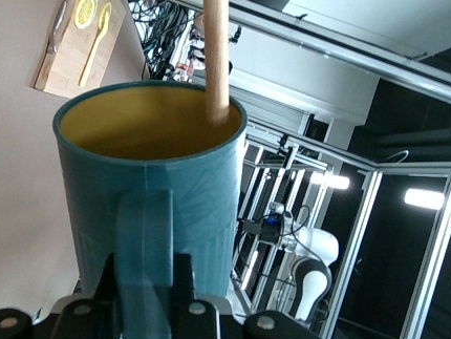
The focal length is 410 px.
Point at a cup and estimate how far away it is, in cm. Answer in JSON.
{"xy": [153, 172], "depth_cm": 12.7}
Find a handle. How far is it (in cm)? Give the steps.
Location: (144, 227)
Edge pixels: (116, 279), (172, 279)
Apparent size = 172 − 116 = 56 px
Real size ≈ 1.6 cm
Depth = focal length × real size ÷ apparent size = 410 × 1.6 ÷ 56 = 11.7 cm
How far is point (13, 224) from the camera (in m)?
0.786
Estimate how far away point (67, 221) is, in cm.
125.9
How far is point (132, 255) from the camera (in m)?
0.118
